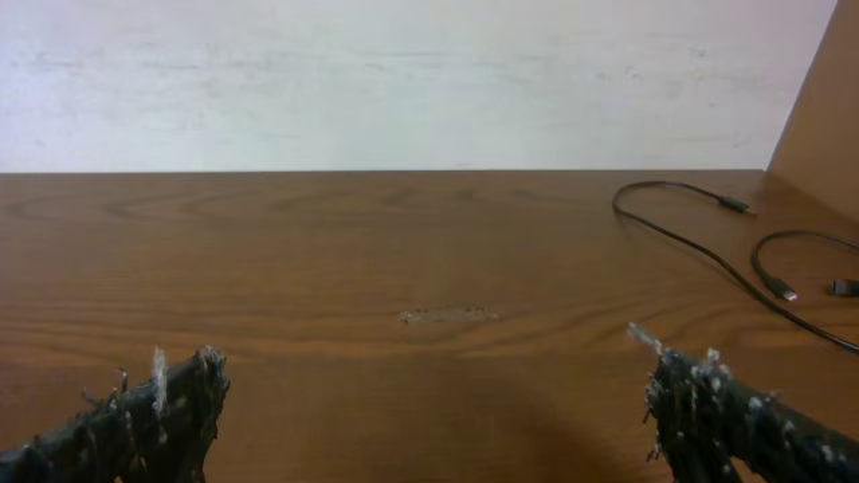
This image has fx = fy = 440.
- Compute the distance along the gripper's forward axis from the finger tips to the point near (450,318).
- roughly 22.8 cm
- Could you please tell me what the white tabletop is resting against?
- The tabletop is actually brown with a wood grain, and there is a pale wall-like surface behind it.
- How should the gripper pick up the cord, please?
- Grip it gently near one of its connectors and lift slowly so that it doesn't snag or bend sharply.
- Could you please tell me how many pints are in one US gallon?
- Eight pints
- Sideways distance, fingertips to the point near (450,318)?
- right by 1.9 cm
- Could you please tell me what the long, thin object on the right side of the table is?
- A black cable
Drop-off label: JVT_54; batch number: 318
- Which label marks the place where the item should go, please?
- JVT_54
